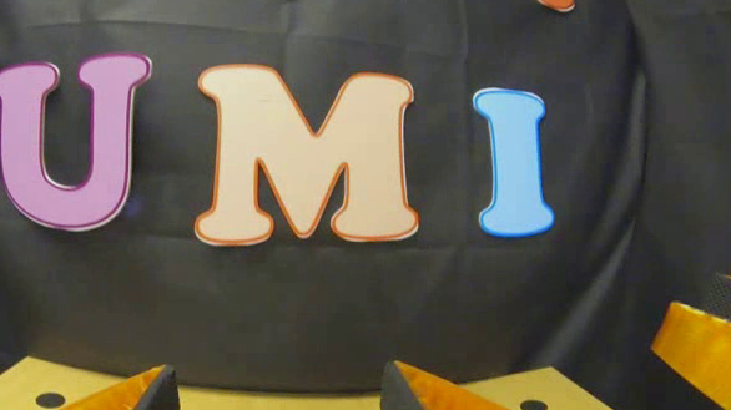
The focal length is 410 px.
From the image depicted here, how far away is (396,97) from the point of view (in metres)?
0.592

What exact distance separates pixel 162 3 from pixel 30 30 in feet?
0.809

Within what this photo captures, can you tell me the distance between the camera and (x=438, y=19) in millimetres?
620

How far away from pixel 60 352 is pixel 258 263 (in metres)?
0.423

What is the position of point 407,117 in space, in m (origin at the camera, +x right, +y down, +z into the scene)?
(0.069, -0.154, 0.611)

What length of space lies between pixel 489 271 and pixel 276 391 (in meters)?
0.430

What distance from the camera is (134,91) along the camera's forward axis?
486 millimetres

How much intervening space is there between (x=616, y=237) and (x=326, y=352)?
0.632 metres

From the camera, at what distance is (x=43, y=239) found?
47.2 cm

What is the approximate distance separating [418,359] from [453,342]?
71mm

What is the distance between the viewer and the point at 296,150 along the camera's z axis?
557 mm

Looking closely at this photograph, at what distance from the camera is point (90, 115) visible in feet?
1.553

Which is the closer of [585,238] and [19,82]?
[19,82]

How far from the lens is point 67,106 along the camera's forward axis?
461mm

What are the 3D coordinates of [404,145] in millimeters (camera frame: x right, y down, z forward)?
(63, -104, 610)

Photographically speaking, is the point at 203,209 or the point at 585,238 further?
the point at 585,238

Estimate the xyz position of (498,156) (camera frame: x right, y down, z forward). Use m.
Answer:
(0.231, -0.092, 0.657)

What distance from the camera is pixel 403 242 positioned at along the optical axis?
2.043ft

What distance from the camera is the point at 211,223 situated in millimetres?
538

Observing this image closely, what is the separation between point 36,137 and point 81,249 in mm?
217
